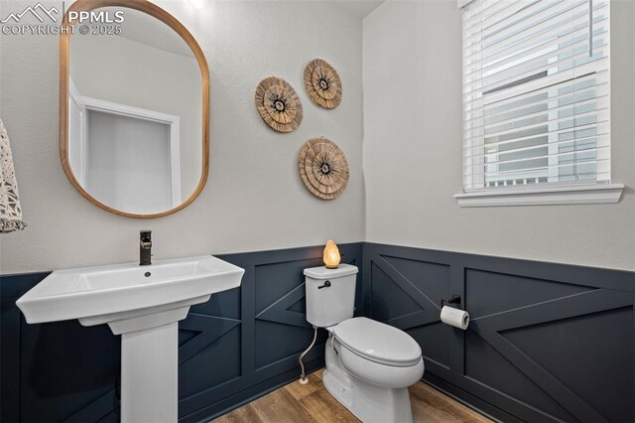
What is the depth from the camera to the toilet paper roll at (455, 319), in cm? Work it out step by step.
Edge pixels: (440, 312), (469, 322)
True size across the line of sight ≈ 17.3 cm
Size in the image = √((469 - 440)² + (322 - 312)²) = 31 px
Focal length ≈ 280 px
Depth = focal length · true size / size in the image = 280 · 17.3 / 31 = 156.3 cm
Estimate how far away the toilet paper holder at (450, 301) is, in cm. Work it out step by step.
Edge pixels: (440, 300), (461, 302)
True size across the line of sight ≈ 12.3 cm
Size in the image = √((461 - 440)² + (302 - 300)²) = 21 px
Depth = focal length · true size / size in the image = 280 · 12.3 / 21 = 164.0 cm
